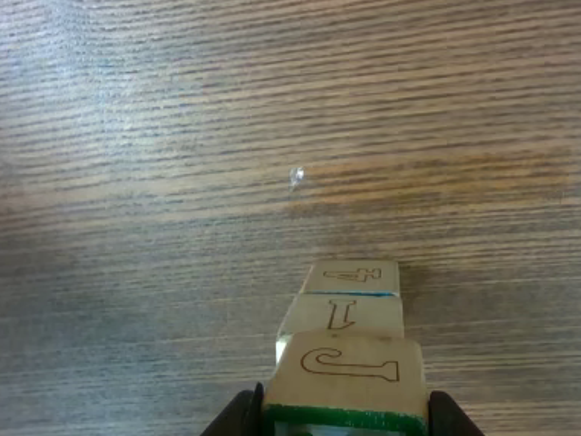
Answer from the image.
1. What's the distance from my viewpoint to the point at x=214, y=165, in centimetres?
17.3 centimetres
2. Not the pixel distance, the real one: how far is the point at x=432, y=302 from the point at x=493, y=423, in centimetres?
5.4 centimetres
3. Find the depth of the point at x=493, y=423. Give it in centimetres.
17.5 centimetres
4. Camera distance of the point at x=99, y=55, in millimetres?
173 millimetres
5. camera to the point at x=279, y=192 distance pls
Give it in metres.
0.171 metres
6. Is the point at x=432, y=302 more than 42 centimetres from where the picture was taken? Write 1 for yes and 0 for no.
0
